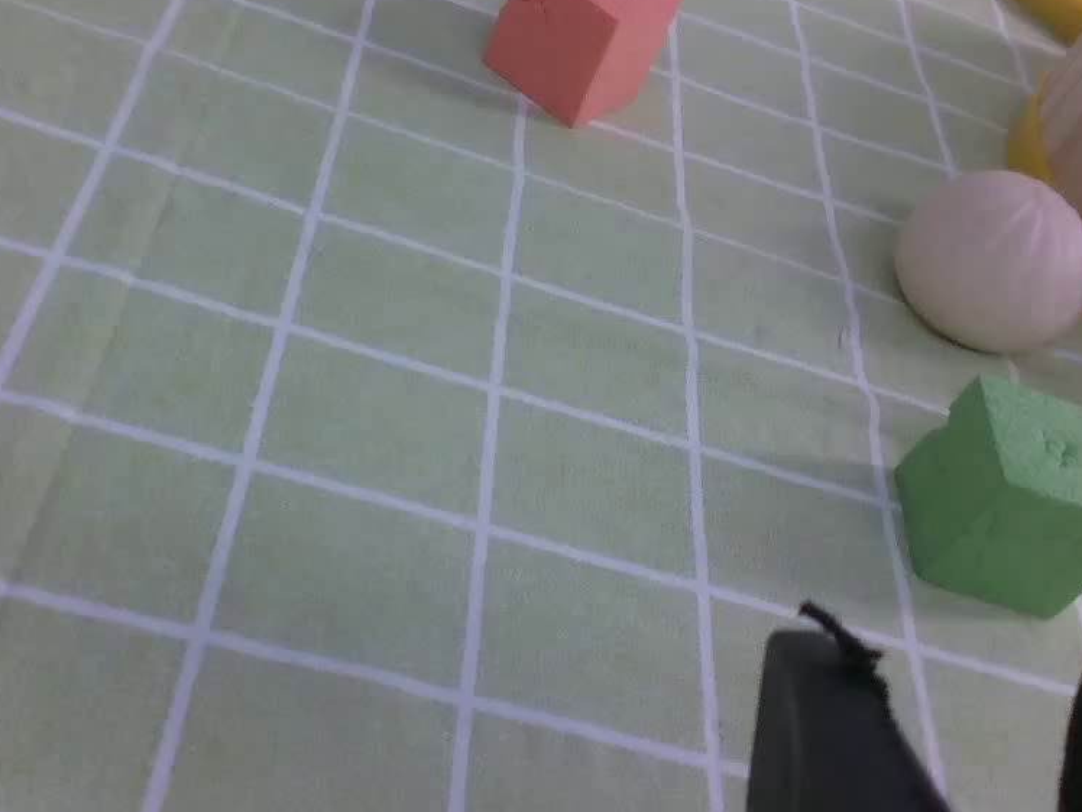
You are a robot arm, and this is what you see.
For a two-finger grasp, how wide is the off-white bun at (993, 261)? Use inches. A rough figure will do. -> Something like 2 in.
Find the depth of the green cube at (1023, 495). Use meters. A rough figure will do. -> The green cube at (1023, 495) sits about 0.27 m away.
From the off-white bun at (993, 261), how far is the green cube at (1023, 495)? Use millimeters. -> 95 mm or so.
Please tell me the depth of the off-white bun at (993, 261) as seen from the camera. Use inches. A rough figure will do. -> Somewhere near 13 in.
